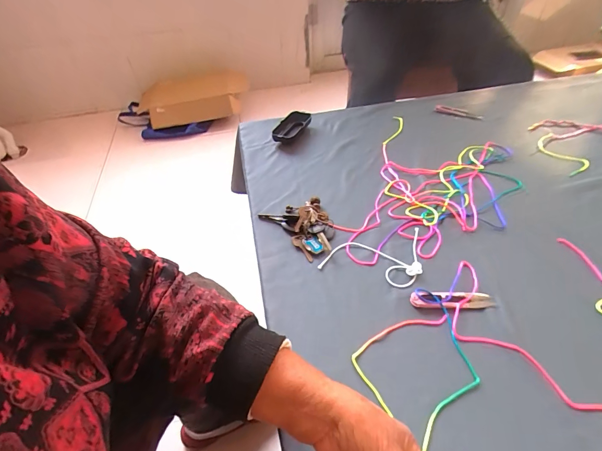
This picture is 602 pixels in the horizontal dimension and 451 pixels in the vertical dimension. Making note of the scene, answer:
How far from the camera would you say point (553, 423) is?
0.34 meters

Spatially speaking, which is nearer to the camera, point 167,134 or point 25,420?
point 25,420

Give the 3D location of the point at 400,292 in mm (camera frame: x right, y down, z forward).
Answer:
(133, 90, 453)

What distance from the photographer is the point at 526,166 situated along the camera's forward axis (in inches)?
25.32

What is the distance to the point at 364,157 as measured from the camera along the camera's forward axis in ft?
2.29

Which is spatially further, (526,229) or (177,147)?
(177,147)

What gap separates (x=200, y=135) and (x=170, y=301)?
59.41 inches

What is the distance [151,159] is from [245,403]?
5.863ft

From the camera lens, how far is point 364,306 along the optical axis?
0.44 m

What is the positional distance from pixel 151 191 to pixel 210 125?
53.4 centimetres

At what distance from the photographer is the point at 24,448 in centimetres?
17.1

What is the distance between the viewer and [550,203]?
565 mm

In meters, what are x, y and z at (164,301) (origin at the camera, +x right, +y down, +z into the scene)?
(-0.127, 0.070, 0.317)

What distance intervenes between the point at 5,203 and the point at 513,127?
34.24 inches

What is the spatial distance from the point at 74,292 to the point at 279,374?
6.81 inches

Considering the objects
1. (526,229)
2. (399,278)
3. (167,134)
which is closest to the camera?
(399,278)

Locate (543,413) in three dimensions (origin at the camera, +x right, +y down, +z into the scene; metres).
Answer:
(0.246, 0.191, 0.346)

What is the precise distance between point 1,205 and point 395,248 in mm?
447

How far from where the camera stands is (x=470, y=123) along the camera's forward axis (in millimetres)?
784

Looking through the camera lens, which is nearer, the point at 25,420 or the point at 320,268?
the point at 25,420

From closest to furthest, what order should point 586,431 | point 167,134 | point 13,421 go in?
point 13,421, point 586,431, point 167,134

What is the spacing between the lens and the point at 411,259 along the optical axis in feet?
1.61

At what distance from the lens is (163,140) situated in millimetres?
1761
